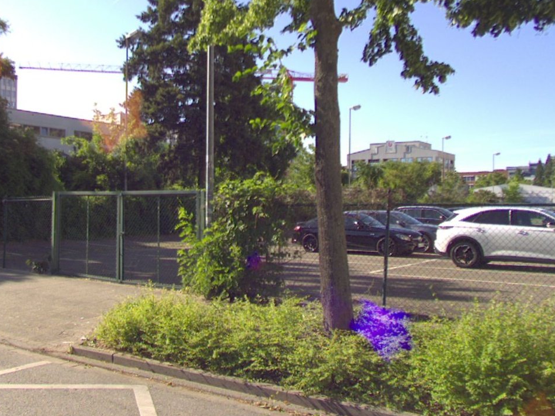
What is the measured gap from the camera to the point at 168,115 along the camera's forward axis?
3520cm

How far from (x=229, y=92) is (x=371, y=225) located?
2938 cm

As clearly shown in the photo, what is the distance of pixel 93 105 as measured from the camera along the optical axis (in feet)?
97.9

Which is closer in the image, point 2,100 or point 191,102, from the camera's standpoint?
point 2,100

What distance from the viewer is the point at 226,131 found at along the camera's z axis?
37.4m

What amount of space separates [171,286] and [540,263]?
376 inches

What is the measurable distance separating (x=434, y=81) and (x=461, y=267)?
38.4 ft

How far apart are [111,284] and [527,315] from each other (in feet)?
22.9

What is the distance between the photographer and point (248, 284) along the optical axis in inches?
370

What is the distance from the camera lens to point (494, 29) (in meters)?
4.74

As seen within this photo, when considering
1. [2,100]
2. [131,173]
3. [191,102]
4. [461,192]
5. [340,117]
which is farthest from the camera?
[191,102]

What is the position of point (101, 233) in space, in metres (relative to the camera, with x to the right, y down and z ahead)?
(-8.40, 1.19, 27.21)

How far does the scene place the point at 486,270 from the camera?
16.4 meters

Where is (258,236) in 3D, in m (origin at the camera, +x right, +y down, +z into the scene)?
(-0.32, 0.43, 9.27)

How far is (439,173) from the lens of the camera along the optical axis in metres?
80.0

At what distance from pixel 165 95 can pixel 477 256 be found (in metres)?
24.2

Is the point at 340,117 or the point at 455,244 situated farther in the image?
the point at 455,244

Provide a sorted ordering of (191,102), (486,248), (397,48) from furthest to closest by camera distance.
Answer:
(191,102) > (486,248) > (397,48)

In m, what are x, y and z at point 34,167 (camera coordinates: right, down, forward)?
(-10.36, -1.69, 23.79)

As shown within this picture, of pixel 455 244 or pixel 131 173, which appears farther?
pixel 131 173

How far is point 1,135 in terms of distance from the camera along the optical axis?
2411 centimetres

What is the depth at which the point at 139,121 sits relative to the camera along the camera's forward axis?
127 feet

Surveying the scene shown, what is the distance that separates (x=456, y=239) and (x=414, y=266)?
1.40 metres
